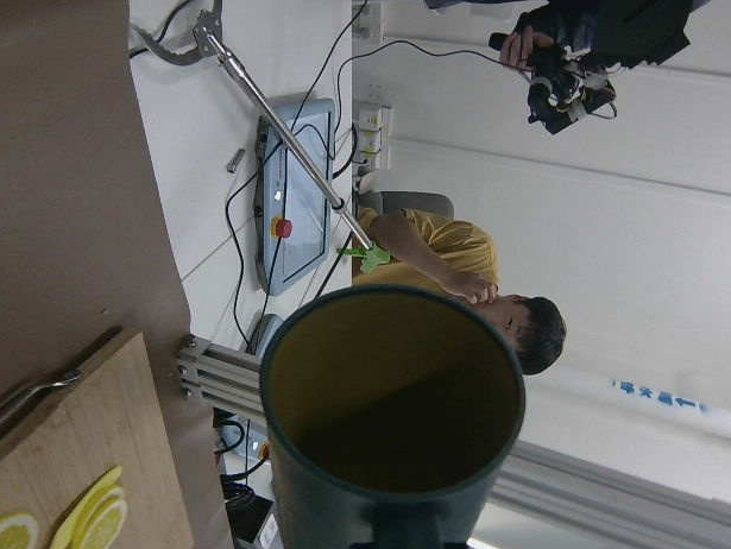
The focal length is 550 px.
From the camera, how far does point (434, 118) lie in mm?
2371

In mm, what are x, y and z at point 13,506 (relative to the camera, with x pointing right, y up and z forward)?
(-243, -161, 381)

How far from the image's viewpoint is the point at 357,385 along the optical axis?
8.00 inches

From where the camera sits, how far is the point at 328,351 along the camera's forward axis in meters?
0.191

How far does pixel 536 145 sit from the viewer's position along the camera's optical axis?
2.262m

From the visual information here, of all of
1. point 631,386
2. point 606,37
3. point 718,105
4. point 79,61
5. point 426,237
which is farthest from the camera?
point 631,386

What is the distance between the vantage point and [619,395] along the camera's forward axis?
233.5 centimetres

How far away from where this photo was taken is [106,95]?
1.309 ft

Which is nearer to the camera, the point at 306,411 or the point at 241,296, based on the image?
the point at 306,411

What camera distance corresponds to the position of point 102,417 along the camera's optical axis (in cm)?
44.7

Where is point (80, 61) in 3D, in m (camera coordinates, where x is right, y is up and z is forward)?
(-0.191, 0.143, 0.371)

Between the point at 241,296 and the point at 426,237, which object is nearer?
the point at 241,296

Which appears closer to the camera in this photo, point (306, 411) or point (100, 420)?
point (306, 411)

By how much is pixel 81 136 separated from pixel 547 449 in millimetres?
431

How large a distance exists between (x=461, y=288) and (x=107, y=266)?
3.577 ft

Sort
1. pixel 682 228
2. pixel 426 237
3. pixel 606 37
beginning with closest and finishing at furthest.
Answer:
pixel 606 37
pixel 426 237
pixel 682 228

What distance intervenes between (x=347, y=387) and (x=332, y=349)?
0.065 ft

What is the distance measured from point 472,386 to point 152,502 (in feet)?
1.569

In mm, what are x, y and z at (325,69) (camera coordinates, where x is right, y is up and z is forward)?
(-70, 358, 968)

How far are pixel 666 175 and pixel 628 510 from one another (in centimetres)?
202.8

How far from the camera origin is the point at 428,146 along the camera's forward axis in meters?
2.441

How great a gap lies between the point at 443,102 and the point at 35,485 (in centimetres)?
219.3

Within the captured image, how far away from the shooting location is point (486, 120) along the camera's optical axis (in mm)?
2291
